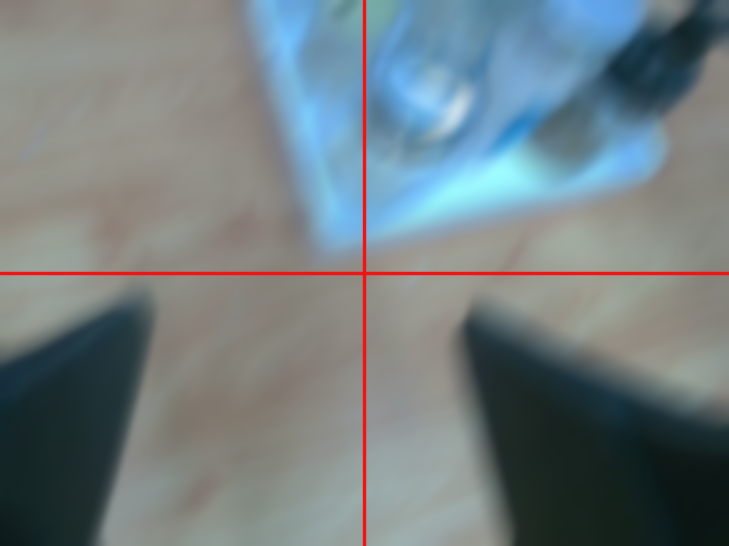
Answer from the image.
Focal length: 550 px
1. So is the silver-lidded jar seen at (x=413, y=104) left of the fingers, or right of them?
right
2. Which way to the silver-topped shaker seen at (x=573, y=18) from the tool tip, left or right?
right
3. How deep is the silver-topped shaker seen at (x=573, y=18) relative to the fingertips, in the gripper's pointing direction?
18 centimetres
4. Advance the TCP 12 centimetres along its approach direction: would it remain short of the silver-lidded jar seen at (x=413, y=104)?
yes
